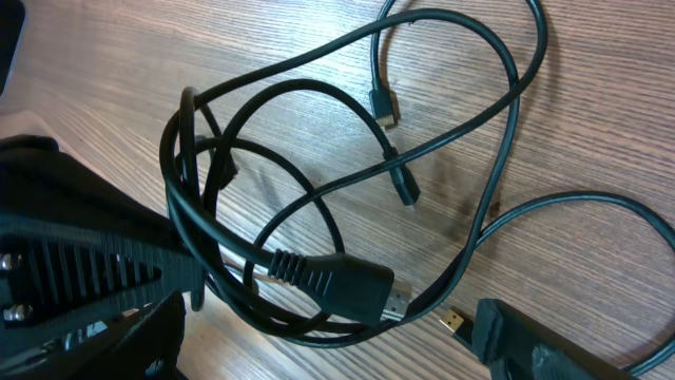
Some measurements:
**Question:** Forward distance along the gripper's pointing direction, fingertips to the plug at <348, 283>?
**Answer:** 23 mm.

